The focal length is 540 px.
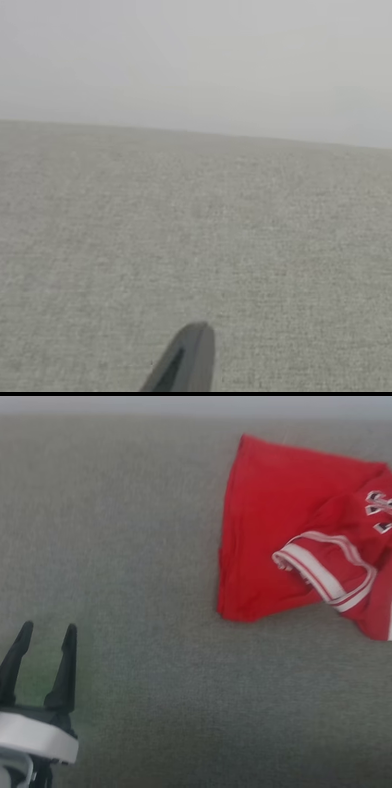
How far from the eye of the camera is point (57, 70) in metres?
0.550

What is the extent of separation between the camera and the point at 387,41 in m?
0.511

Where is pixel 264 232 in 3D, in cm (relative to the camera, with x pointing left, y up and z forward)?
(-3.6, -1.9, 28.7)

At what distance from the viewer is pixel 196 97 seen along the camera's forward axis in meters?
0.554

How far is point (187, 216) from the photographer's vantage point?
0.304 meters

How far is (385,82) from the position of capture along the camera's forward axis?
52.9 cm

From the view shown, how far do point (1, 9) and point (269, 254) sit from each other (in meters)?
0.377

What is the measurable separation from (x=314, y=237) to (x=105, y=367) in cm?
12.7

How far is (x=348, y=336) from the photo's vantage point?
8.49 inches

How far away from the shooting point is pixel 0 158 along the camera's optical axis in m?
0.379

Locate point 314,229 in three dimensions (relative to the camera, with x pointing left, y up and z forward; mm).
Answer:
(-63, -18, 288)

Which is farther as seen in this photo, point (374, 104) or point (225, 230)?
point (374, 104)

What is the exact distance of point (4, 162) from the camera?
0.373 metres

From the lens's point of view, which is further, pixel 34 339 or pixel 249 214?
pixel 249 214

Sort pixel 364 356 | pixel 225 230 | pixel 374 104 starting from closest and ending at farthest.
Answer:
1. pixel 364 356
2. pixel 225 230
3. pixel 374 104

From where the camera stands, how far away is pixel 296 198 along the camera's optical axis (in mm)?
322

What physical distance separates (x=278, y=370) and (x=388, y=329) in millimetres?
54

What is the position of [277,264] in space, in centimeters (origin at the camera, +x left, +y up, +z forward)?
(-3.9, -3.4, 26.0)

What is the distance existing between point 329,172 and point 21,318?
208 mm

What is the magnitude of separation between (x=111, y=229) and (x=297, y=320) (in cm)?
11.5

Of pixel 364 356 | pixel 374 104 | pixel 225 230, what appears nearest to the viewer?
pixel 364 356

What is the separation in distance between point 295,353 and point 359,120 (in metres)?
0.392

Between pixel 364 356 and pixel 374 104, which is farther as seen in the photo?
pixel 374 104
